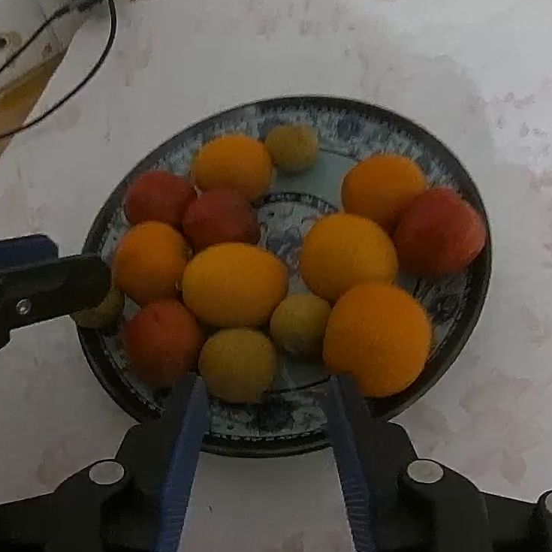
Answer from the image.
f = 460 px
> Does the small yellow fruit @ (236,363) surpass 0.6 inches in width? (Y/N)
Y.
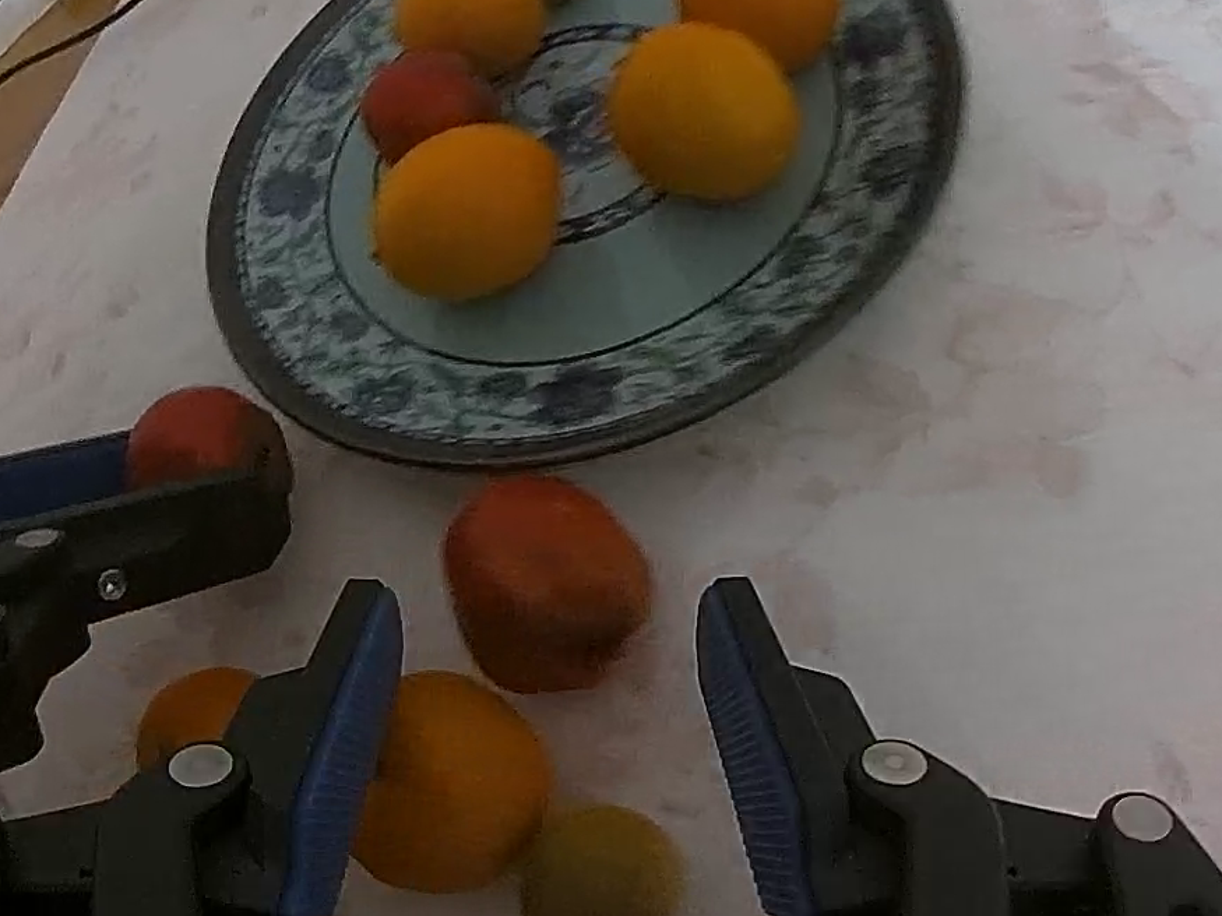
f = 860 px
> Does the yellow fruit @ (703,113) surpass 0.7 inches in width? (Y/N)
Y.
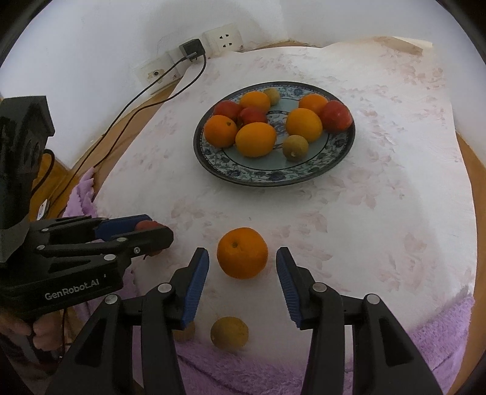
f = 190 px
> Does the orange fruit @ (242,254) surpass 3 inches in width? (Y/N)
N.
